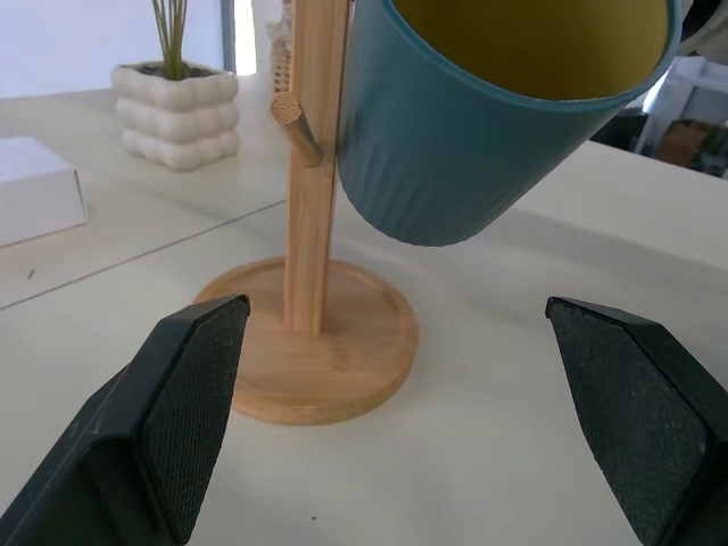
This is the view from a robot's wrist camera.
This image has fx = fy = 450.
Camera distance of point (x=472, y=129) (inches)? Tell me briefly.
The picture puts point (x=472, y=129) at a depth of 4.1 inches.
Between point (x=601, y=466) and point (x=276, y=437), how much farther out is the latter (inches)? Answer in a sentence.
The depth of point (x=276, y=437) exceeds that of point (x=601, y=466) by 5.0 inches.
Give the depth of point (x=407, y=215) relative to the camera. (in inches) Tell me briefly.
In camera coordinates, point (x=407, y=215) has a depth of 6.1 inches.
